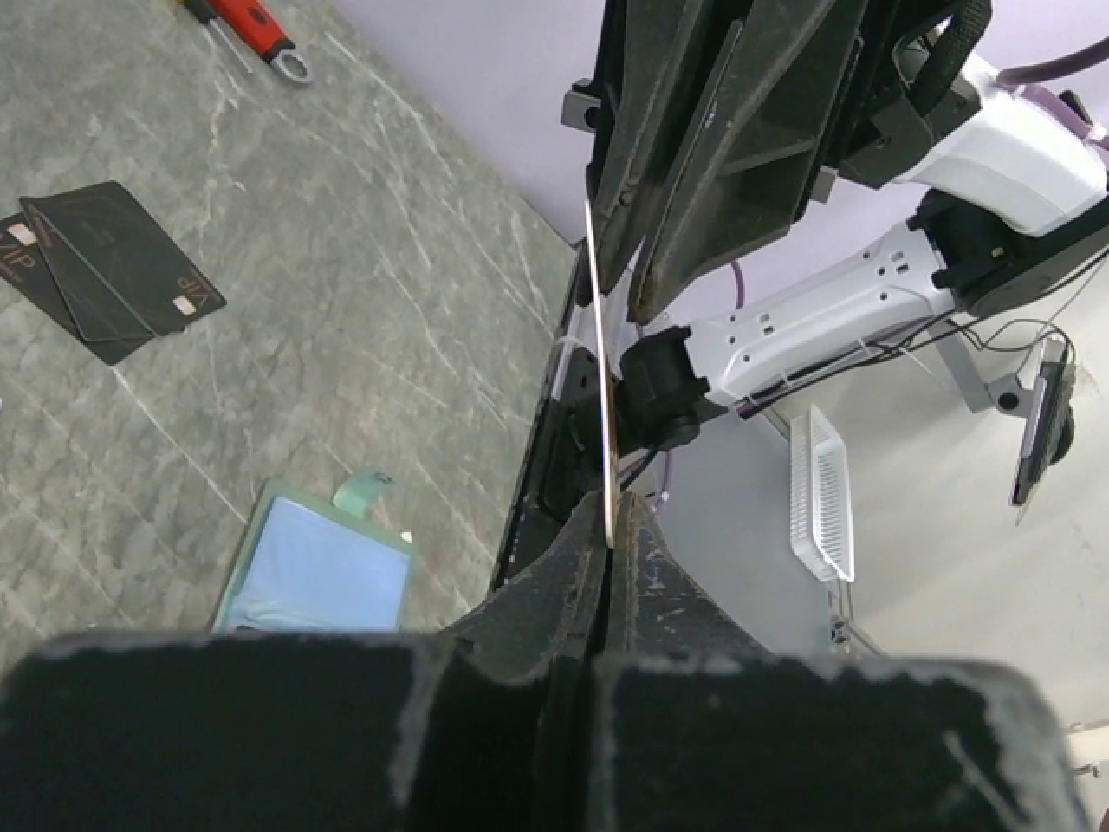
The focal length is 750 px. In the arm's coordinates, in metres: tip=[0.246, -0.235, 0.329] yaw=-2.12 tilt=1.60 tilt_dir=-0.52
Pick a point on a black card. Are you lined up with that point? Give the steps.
Black card: at (99, 221)
Spot straight below the gripper: (69, 793)
Gap right in the picture ≈ -0.119 m, after correcting for the viewing angle (in raw pixels, the point is right of the landing spot)
Gap up in the picture ≈ 0.272 m
Picture right, in the arm's axes = (cos(yaw), sin(yaw)) = (cos(-2.12), sin(-2.12)) = (-0.522, -0.853)
Picture up, in the arm's axes = (-sin(yaw), cos(yaw)) = (0.853, -0.522)
Move = gap right * picture right + gap up * picture up = -0.119 * (-0.522, -0.853) + 0.272 * (0.853, -0.522) = (0.294, -0.040) m
New position = tip + move = (0.246, -0.235) + (0.294, -0.040) = (0.540, -0.275) m
Length of the move = sqrt(0.294^2 + (-0.040)^2) = 0.297 m
Lined up (within 0.02 m)? 0.297 >= 0.02, so no
